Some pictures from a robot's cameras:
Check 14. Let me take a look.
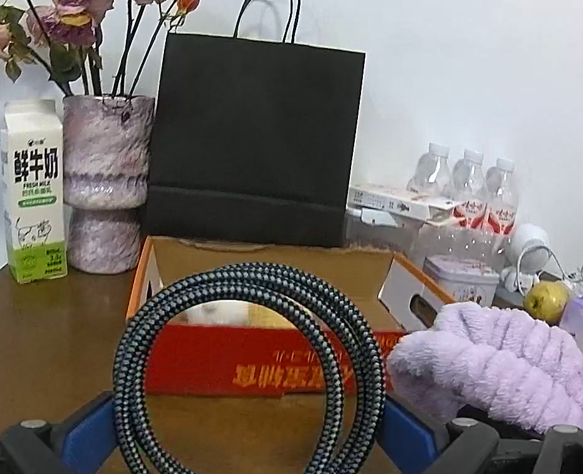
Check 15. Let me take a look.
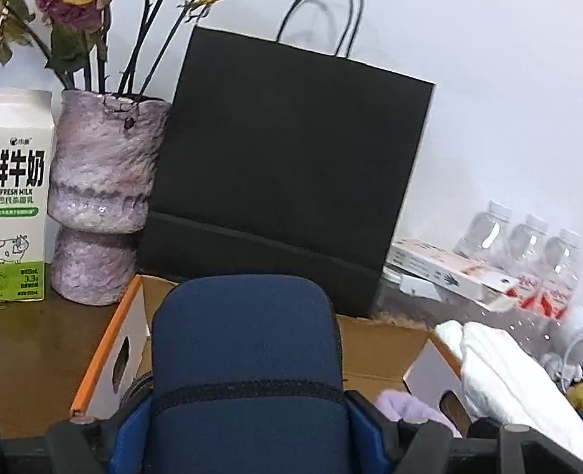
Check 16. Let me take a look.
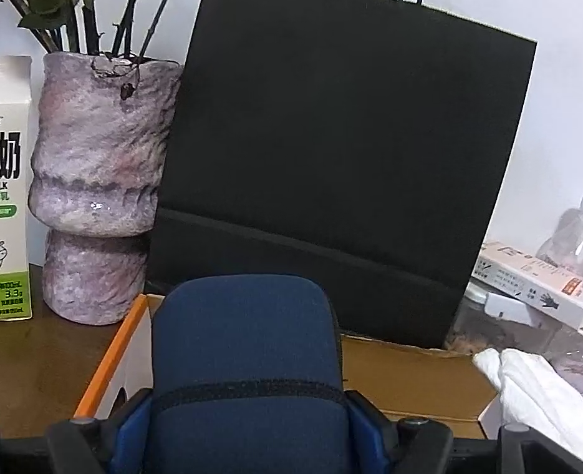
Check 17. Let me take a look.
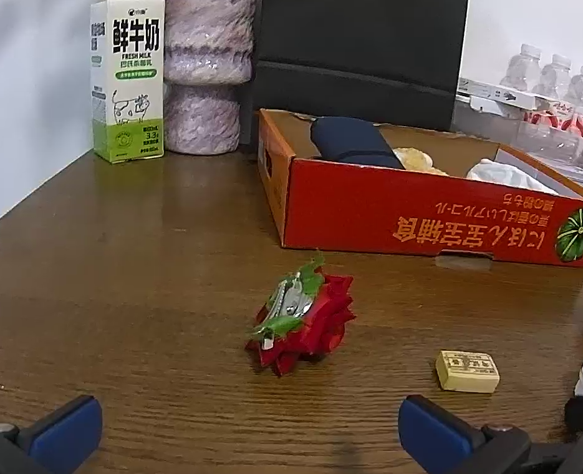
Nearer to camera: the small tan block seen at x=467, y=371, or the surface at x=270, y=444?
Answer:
the surface at x=270, y=444
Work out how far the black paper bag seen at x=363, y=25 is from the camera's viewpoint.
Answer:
53 cm
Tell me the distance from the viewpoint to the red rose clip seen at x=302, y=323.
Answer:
21 cm
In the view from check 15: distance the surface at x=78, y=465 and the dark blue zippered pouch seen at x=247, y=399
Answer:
6 cm
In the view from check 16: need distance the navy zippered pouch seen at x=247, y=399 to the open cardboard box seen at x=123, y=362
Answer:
18 cm
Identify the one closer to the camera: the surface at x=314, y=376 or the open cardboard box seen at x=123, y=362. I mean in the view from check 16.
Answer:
the surface at x=314, y=376
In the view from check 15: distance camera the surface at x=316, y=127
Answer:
46 cm
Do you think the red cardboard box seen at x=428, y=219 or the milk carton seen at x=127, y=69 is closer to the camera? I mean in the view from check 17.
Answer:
the red cardboard box
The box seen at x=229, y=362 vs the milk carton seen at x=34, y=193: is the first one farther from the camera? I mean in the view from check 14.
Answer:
nope
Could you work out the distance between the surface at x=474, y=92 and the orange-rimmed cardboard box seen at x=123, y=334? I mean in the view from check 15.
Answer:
50 cm
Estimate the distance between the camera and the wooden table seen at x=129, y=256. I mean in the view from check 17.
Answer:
32 cm
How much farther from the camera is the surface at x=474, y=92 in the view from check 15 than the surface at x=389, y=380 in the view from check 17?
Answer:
32 cm
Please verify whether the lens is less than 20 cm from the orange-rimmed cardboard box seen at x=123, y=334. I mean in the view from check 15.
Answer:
nope
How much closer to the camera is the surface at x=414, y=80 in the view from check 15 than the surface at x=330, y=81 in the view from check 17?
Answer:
12 cm
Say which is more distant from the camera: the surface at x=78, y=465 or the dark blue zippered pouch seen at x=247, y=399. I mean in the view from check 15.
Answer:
the dark blue zippered pouch seen at x=247, y=399
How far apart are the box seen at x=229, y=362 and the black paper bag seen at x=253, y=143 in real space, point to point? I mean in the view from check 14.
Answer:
30 cm
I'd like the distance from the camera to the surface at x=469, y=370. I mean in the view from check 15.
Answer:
18 cm
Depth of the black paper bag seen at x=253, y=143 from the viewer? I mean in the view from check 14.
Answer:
58 cm
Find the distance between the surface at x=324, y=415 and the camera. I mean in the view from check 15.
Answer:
12 cm
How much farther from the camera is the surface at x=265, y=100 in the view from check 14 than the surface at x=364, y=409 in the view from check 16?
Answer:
44 cm
